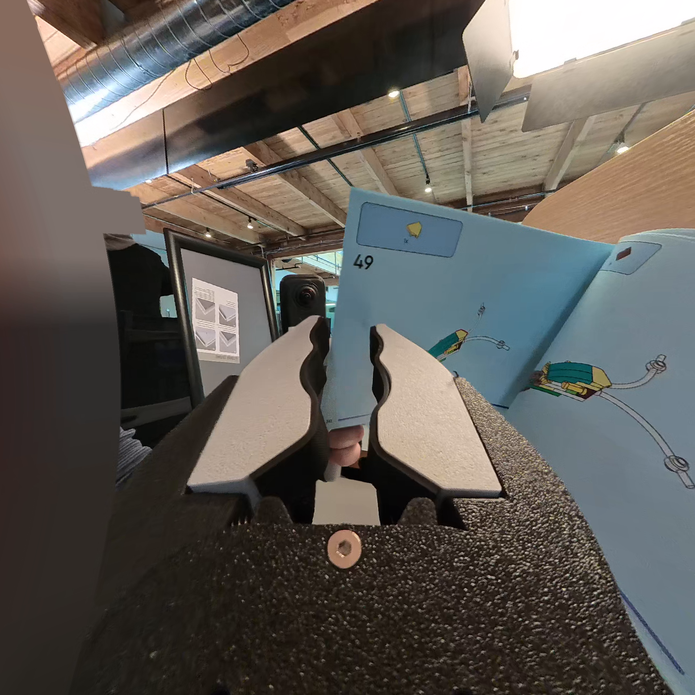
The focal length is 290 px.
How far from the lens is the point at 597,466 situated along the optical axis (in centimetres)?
12.5

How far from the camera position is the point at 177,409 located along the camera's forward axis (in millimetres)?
1307

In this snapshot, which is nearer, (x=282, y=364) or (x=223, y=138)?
(x=282, y=364)

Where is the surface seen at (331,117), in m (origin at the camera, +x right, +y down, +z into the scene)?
(-0.187, -2.609, 3.312)

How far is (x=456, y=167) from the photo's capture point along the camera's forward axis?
4504 millimetres

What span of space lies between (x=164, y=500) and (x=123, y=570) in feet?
0.040

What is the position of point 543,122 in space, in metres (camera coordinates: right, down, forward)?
(0.323, -0.371, 0.480)

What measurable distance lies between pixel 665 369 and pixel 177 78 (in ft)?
10.412

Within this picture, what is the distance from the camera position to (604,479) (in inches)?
4.81

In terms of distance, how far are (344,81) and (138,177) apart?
2385 millimetres

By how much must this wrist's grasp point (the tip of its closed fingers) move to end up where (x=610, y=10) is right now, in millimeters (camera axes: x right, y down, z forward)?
(331, -414, 224)

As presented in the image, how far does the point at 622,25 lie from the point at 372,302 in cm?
58.8

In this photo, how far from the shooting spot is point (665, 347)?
125 millimetres

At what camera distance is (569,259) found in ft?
0.555

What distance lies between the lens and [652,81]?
1.329 feet

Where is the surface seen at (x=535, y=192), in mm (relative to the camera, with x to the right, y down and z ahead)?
(3200, -2640, 4963)

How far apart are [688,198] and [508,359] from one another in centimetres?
13.9

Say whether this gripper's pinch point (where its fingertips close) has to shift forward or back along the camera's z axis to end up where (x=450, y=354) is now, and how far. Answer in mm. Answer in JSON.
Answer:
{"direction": "forward", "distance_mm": 23}

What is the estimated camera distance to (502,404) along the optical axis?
19.4 cm

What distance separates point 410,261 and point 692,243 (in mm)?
128

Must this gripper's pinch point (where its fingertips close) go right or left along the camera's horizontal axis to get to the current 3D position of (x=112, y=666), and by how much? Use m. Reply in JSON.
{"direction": "left", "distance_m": 0.031}

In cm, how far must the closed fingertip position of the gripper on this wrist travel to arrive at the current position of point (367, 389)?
3.5

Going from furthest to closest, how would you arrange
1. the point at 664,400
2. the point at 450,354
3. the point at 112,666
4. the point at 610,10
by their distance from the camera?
1. the point at 610,10
2. the point at 450,354
3. the point at 664,400
4. the point at 112,666

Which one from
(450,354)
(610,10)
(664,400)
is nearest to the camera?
(664,400)

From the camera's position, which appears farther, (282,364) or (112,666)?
(282,364)

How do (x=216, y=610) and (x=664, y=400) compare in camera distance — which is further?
(x=664, y=400)

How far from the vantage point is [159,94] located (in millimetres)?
2276
